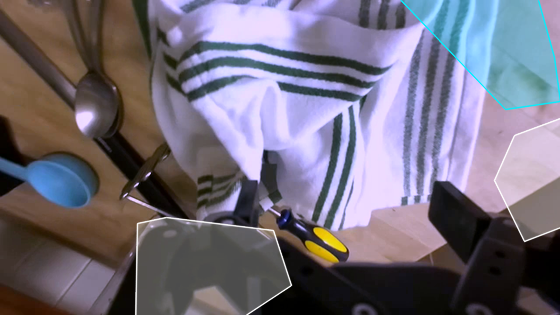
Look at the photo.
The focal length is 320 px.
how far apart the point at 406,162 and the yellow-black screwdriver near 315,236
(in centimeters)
14.7
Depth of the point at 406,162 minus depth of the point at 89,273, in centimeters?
-26.7
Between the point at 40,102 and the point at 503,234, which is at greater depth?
point at 40,102
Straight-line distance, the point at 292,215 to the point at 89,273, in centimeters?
38.4
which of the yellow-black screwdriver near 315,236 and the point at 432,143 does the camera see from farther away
yellow-black screwdriver near 315,236
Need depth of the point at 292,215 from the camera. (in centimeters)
35.2
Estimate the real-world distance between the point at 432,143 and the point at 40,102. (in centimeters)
37.4
